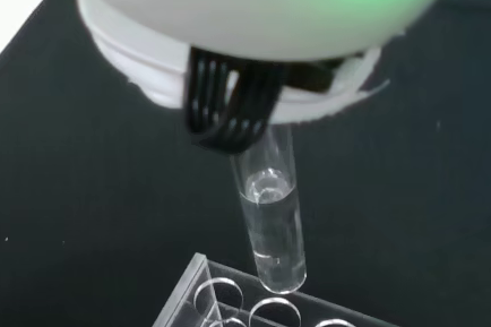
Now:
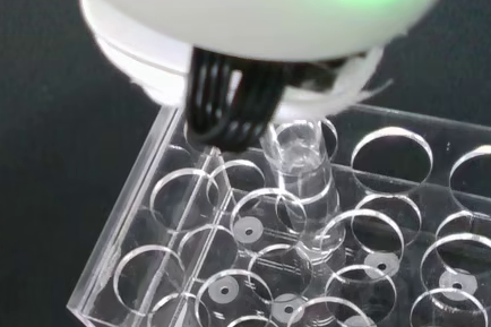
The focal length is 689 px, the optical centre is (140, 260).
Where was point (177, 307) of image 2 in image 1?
out of view
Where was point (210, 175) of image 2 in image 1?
out of view
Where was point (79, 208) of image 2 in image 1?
out of view
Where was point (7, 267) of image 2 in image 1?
out of view
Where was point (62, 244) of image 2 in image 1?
out of view
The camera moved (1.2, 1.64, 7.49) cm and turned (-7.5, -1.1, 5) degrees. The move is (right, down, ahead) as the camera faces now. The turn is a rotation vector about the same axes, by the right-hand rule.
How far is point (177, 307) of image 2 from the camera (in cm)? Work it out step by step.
Match in image 1: out of view, so can't triangulate
Depth by eye: about 24.6 cm
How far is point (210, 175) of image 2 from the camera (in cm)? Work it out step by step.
Match in image 1: out of view, so can't triangulate
Depth by eye: about 23.8 cm
